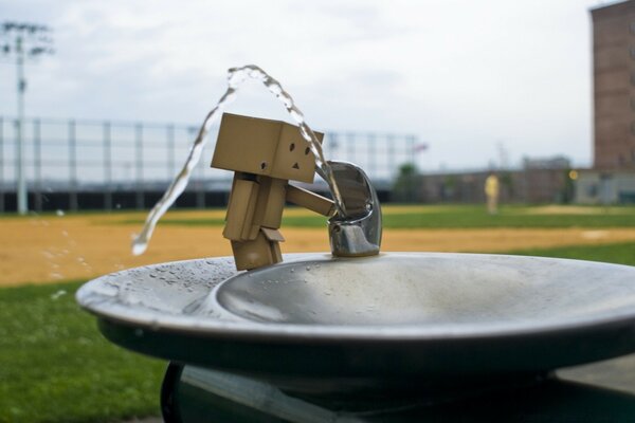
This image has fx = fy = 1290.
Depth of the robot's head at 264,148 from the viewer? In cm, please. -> 105.6 centimeters
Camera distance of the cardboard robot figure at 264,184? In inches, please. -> 42.8 inches
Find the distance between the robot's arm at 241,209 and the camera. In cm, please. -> 107.8 centimeters
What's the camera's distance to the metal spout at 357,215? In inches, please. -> 44.7 inches
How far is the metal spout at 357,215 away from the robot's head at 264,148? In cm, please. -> 12.5 centimeters
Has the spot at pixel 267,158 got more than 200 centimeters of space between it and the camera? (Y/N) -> N
